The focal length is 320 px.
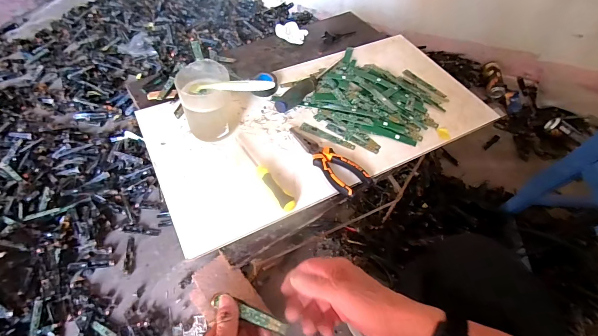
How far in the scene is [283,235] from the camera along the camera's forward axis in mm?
445

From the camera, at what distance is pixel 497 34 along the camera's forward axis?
4.036 feet

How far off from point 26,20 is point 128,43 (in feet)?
1.456

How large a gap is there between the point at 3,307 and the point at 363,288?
813 millimetres

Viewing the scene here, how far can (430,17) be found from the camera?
127.4 cm

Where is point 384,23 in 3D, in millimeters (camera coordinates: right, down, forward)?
(353, -599, 1326)

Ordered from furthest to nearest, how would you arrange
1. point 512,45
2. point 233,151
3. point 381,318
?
point 512,45, point 233,151, point 381,318

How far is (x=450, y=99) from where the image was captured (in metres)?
0.602

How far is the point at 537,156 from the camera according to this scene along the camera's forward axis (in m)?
1.030

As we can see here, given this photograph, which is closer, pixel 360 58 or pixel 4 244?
pixel 360 58

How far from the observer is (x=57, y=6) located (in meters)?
1.399

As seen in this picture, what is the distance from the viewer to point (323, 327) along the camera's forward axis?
351 millimetres

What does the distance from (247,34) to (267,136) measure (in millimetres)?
936

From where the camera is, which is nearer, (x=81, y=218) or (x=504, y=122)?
(x=81, y=218)

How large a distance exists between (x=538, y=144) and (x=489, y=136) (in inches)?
6.81

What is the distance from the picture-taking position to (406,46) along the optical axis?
0.687 meters

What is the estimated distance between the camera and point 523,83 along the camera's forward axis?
1.179 metres

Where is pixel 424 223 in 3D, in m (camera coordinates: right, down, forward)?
(0.333, 0.148, 0.851)

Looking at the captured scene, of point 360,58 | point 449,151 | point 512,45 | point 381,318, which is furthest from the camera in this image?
point 512,45

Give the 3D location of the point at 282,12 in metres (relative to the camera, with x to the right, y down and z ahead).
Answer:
(-0.072, -0.664, 1.368)

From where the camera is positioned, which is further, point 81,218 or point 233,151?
point 81,218

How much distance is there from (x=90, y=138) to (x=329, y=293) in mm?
998

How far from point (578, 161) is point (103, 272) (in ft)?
3.551
